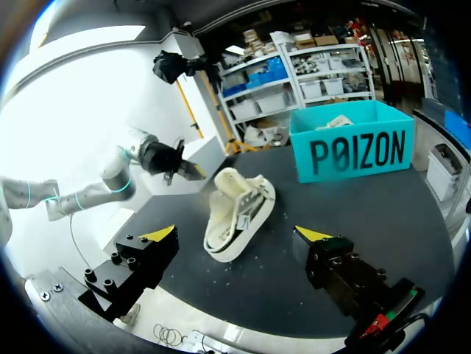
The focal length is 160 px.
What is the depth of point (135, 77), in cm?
133.3
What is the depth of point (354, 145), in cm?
31.0
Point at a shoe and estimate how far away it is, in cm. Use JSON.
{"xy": [239, 206], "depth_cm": 33.3}
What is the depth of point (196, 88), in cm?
208.7
